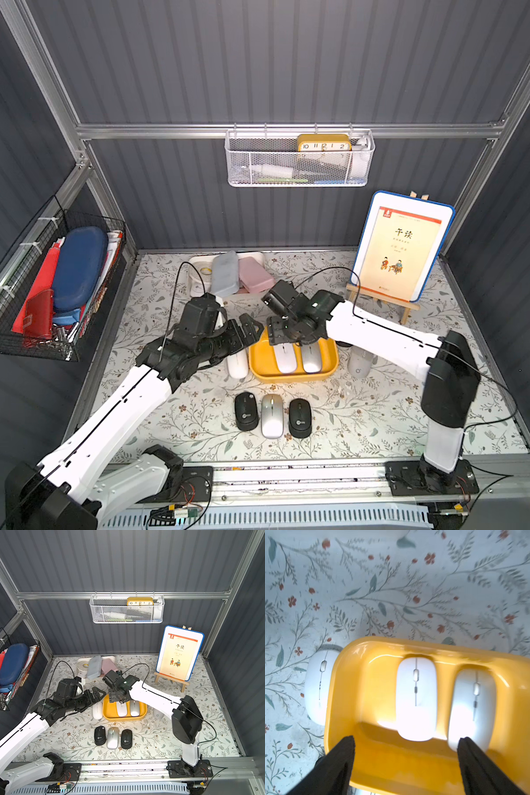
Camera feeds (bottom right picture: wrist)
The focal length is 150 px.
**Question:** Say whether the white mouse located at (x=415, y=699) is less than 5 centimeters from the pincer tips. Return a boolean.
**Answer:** false

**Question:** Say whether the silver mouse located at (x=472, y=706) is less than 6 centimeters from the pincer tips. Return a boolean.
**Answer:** false

